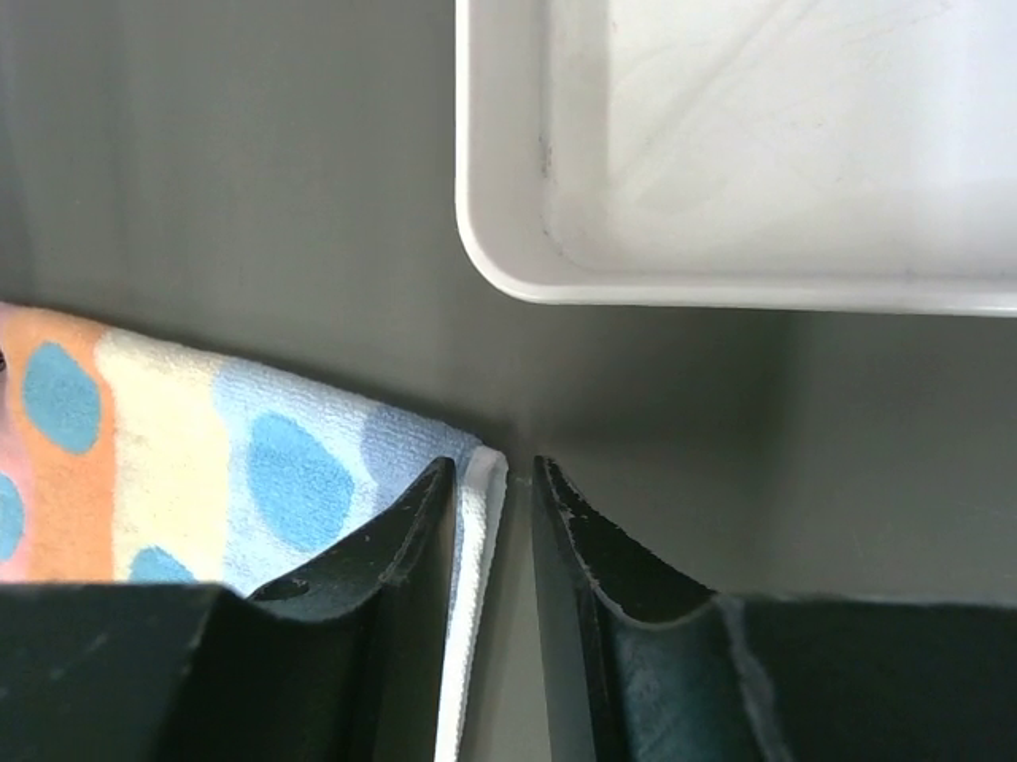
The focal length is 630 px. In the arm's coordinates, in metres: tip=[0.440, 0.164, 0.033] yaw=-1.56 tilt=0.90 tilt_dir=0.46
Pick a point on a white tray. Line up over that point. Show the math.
White tray: pixel (661, 151)
Going straight down, the gripper lands at: (516, 461)
Error right in the image ≈ 0.039 m
Error up in the image ≈ 0.070 m
Image right, in the arm's axes = (cos(yaw), sin(yaw)) = (cos(-1.56), sin(-1.56)) = (0.011, -1.000)
Image up, in the arm's axes = (-sin(yaw), cos(yaw)) = (1.000, 0.011)
Move = error right × image right + error up × image up = 0.039 × (0.011, -1.000) + 0.070 × (1.000, 0.011) = (0.070, -0.038) m
New position = tip + move = (0.440, 0.164) + (0.070, -0.038) = (0.510, 0.126) m
Length of the move = √(0.070² + (-0.038)²) = 0.080 m
Lined up before the move (within 0.02 m)? 0.080 ≥ 0.02, so no
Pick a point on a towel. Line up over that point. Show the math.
Towel: pixel (161, 461)
Going straight down, the gripper lands at: (516, 461)
Error right in the image ≈ -0.147 m
Error up in the image ≈ -0.016 m
Image right, in the arm's axes = (cos(yaw), sin(yaw)) = (cos(-1.56), sin(-1.56)) = (0.011, -1.000)
Image up, in the arm's axes = (-sin(yaw), cos(yaw)) = (1.000, 0.011)
Move = error right × image right + error up × image up = -0.147 × (0.011, -1.000) + (-0.016) × (1.000, 0.011) = (-0.018, 0.147) m
New position = tip + move = (0.440, 0.164) + (-0.018, 0.147) = (0.422, 0.311) m
Length of the move = √((-0.018)² + 0.147²) = 0.148 m
Lined up before the move (within 0.02 m)? 0.148 ≥ 0.02, so no
